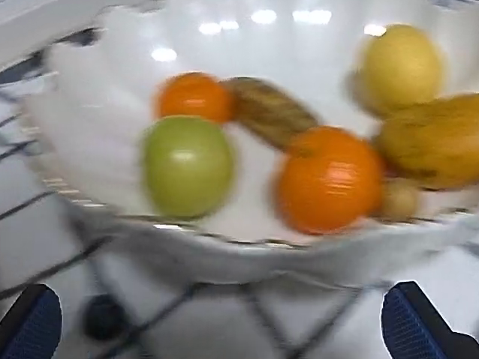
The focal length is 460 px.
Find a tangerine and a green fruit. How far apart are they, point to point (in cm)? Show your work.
Tangerine: at (328, 183), depth ≈ 18.7 cm
Green fruit: at (186, 153), depth ≈ 20.2 cm
Difference in the image plane ≈ 6.0 cm
Depth difference = 20.2 - 18.7 = 1.5 cm
Straight-line distance = √(difference in the image plane² + depth difference²) = √(6.0² + 1.5²) = 6.2 cm
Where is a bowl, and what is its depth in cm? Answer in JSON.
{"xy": [290, 34], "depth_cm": 34.1}
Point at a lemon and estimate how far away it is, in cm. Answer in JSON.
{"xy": [399, 64], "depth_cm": 24.4}
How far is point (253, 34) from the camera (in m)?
0.341
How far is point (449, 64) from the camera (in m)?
0.277
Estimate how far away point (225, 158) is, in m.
0.207
